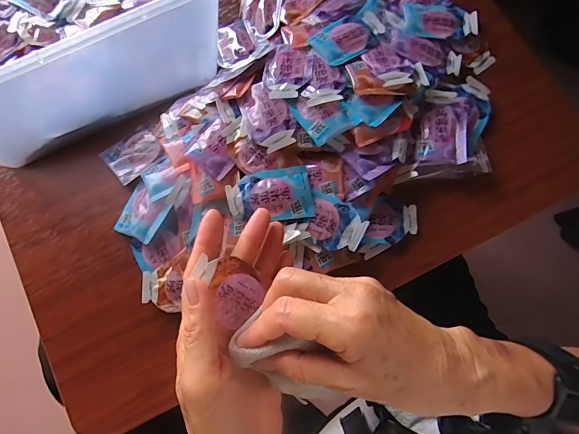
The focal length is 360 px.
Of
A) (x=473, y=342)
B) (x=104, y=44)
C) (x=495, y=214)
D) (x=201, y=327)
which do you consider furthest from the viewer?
(x=495, y=214)

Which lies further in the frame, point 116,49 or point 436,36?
point 436,36

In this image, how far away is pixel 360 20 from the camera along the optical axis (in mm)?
380

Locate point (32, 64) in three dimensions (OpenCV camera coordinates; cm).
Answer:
(-17.4, -10.3, 23.5)

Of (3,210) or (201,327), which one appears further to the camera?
(3,210)

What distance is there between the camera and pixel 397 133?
35.2 cm

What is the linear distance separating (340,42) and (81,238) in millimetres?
323

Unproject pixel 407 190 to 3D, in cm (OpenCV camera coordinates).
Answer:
(11.6, -2.6, 36.8)

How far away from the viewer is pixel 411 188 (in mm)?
369

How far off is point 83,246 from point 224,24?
0.28 meters

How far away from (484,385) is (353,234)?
0.497 feet

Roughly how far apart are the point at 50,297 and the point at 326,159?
297 mm

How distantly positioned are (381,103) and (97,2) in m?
0.31

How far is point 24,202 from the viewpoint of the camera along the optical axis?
35.1 cm

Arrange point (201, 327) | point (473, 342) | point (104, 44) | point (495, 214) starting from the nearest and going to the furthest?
point (201, 327)
point (473, 342)
point (104, 44)
point (495, 214)

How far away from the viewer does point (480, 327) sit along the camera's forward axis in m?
0.47

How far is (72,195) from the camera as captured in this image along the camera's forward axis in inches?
14.01

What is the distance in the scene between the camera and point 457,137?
1.207ft

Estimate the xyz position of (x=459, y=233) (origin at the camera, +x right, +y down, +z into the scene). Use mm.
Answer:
(165, 17, 368)

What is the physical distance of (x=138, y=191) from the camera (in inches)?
14.12

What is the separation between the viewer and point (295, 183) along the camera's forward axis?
0.34 meters

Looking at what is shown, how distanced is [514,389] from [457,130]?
237 mm
